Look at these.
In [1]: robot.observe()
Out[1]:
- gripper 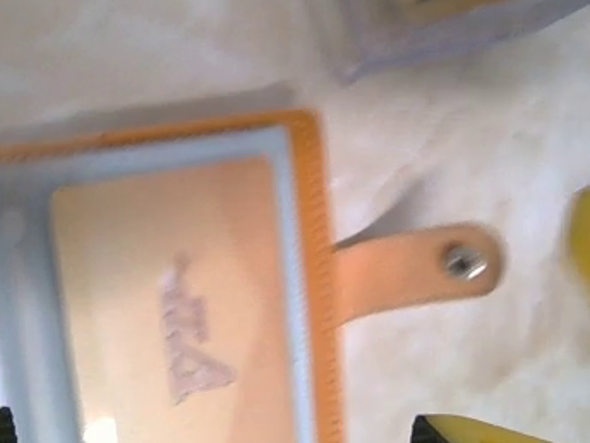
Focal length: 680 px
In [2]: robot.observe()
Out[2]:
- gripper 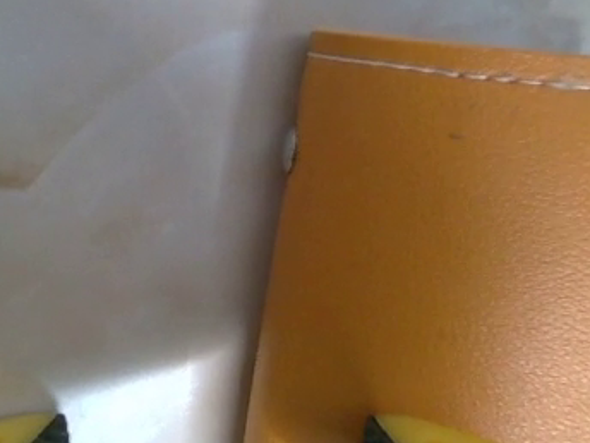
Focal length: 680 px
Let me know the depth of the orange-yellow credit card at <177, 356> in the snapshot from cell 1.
146 millimetres.
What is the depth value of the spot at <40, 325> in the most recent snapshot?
83 millimetres.
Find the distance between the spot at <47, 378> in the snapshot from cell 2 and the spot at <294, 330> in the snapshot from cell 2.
35 millimetres.
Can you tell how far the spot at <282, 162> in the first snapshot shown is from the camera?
161 millimetres.
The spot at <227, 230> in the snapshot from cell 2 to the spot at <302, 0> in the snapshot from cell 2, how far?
33 millimetres.
